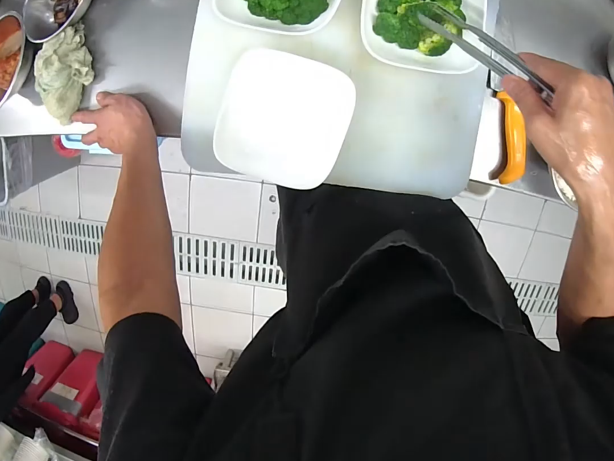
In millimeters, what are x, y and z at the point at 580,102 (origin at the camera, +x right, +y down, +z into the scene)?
(187, -96, 179)

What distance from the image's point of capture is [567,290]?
27.6cm

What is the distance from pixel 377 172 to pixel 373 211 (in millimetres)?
50

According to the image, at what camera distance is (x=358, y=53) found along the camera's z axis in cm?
39.8

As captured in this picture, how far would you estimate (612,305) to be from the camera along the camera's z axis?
23.2 cm

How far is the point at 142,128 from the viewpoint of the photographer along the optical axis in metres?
0.418

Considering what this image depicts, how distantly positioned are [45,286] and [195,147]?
5.954ft

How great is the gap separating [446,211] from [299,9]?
12.38 inches

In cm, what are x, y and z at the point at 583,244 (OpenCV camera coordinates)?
(23.6, 0.8, 23.2)

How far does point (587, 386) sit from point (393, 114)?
1.200ft

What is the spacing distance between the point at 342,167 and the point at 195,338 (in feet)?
4.850

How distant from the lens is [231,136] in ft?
1.319

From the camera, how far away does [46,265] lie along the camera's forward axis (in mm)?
1570

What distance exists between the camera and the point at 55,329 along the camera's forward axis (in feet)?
5.487

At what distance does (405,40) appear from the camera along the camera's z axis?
0.360 m

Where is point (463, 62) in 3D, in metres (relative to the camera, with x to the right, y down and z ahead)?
(0.188, -0.218, 0.375)

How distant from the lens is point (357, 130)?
0.425m
